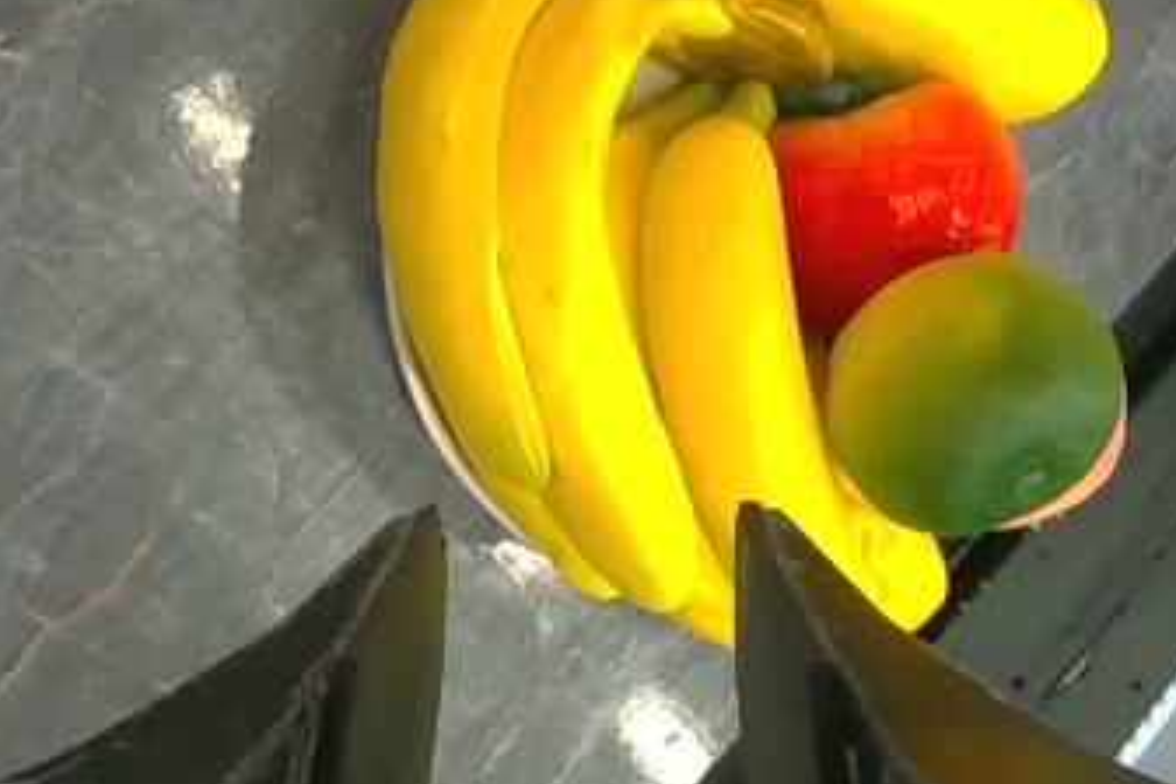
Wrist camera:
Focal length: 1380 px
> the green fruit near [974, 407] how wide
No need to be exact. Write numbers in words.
seven centimetres
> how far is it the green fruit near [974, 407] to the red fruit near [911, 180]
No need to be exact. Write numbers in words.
seven centimetres
